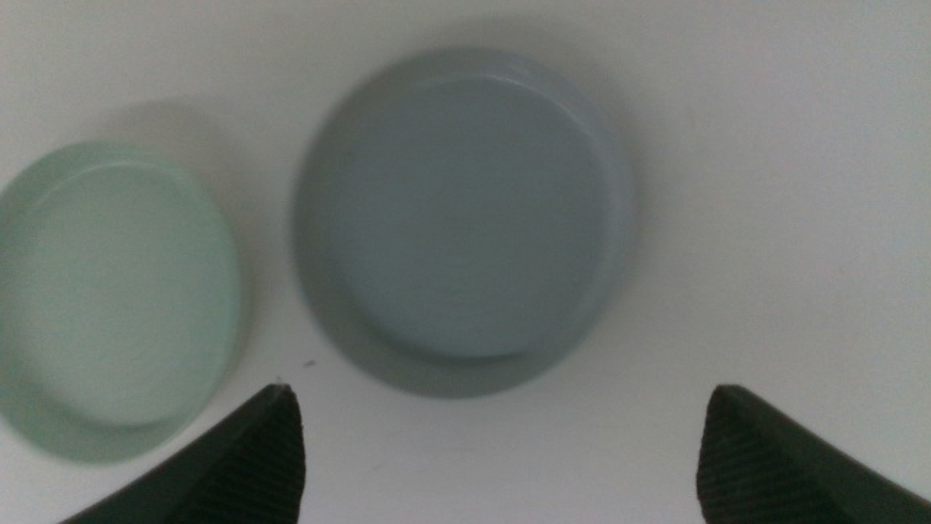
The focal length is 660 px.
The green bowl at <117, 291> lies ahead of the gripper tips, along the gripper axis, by 11 inches.
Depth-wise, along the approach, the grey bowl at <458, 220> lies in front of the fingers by 9 inches.
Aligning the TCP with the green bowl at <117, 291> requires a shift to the left.
